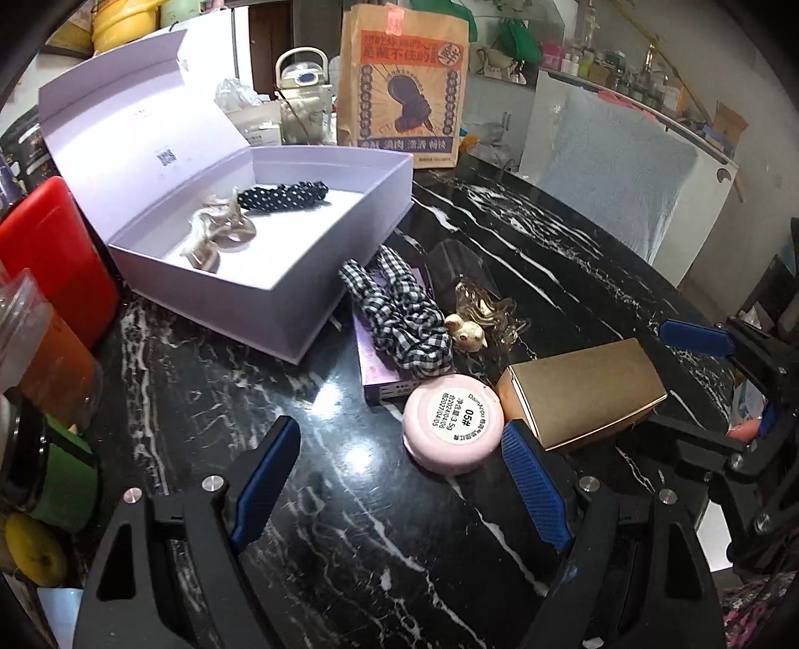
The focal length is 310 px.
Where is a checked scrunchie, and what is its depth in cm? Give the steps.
Pixel: (406, 323)
Edge pixels: (371, 329), (431, 300)
Span in the image = sqrt((431 - 371)^2 + (329 - 300)^2) = 67 px
True span ≈ 3.4 cm
Depth = focal length * true span / span in the image = 310 * 3.4 / 67 = 15.7 cm
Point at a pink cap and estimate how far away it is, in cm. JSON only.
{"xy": [453, 418], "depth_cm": 13.7}
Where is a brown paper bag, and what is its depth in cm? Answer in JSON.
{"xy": [417, 75], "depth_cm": 27.2}
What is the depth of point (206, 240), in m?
0.216
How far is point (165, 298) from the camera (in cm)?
19.3
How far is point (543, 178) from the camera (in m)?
0.752
